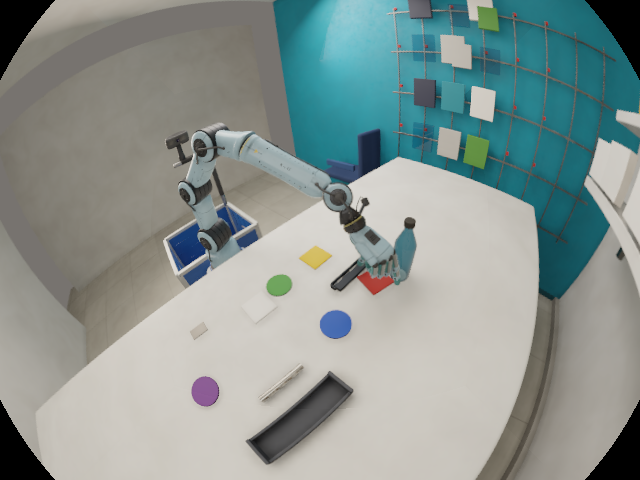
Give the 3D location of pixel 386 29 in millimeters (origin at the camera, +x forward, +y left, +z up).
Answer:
(1055, -523, 1655)

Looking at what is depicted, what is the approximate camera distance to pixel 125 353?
0.479 m

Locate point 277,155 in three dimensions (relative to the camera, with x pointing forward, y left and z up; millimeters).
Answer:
(523, 110, 219)

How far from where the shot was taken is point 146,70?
149.9 cm

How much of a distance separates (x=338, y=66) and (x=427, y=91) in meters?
0.921

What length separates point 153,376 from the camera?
43.4 cm

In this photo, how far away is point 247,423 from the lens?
363mm

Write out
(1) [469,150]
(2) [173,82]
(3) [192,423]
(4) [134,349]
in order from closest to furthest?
(3) [192,423] → (4) [134,349] → (1) [469,150] → (2) [173,82]

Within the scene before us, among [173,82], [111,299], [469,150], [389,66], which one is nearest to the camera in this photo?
[469,150]

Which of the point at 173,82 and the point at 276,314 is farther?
the point at 173,82

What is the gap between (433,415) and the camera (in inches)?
13.07

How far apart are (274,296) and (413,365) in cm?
46.0

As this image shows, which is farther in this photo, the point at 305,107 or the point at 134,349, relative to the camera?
the point at 305,107

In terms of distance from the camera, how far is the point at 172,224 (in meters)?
2.732

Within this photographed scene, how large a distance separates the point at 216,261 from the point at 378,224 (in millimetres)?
735

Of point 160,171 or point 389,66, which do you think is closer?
point 389,66

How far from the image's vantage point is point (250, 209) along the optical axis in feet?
8.903

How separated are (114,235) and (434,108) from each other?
13.203 feet

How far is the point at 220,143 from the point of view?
529mm

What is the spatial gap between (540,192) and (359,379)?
1.704m

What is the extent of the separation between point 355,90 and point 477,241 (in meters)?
1.675

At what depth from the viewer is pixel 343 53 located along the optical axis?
144.1 cm

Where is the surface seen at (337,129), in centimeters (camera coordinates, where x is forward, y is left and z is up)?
(205.3, -18.4, 115.9)
